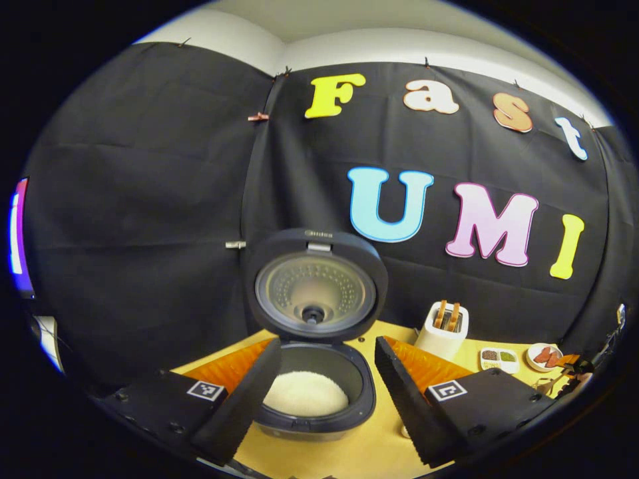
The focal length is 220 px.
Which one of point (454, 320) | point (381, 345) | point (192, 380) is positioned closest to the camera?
point (192, 380)

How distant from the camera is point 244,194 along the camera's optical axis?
97.1cm

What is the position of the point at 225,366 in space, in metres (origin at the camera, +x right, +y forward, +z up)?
(-0.055, 0.092, -0.081)

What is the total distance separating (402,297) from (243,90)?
1312 millimetres

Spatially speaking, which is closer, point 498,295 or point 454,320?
point 454,320

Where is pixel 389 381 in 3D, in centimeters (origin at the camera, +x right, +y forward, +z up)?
(4.0, 9.5, -9.6)

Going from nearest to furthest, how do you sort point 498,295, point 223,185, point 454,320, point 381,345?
point 381,345
point 454,320
point 498,295
point 223,185

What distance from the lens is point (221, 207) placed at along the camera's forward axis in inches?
34.38

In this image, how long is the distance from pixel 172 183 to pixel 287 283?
663 mm

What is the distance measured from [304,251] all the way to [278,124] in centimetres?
93.4

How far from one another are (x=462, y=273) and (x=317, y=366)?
2.030 feet

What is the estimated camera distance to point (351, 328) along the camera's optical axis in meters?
0.358

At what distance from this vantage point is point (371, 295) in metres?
0.330

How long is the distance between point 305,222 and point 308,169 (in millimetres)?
270

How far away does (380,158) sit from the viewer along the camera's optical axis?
75.7 cm

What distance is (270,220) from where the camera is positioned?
38.62 inches

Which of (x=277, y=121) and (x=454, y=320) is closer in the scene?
(x=454, y=320)

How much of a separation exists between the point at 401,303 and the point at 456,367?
0.741 m

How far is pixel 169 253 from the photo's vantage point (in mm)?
672

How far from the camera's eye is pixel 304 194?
88.7 cm

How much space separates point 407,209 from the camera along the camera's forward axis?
0.729 metres

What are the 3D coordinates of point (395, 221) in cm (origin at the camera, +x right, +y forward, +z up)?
(28.3, 75.3, 7.8)

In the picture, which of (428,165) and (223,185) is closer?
(428,165)
